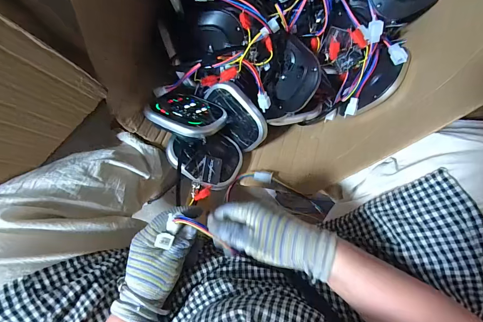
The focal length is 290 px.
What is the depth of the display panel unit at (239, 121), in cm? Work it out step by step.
Opposite edges: (216, 83), (260, 144)
Physical size: about 14.9 cm
Size in the image = sqrt((260 - 216)^2 + (144 - 83)^2) = 75 px
Distance from the camera = focal length * physical size / size in the image = 290 * 14.9 / 75 = 57.6 cm
